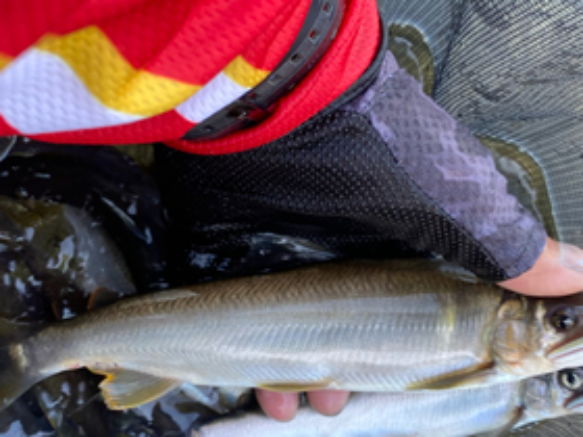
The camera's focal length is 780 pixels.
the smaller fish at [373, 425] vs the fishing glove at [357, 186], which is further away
I think the smaller fish.
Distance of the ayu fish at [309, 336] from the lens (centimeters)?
Depth: 25.5 centimeters.
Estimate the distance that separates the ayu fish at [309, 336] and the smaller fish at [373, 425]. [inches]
It comes to 2.5 inches.
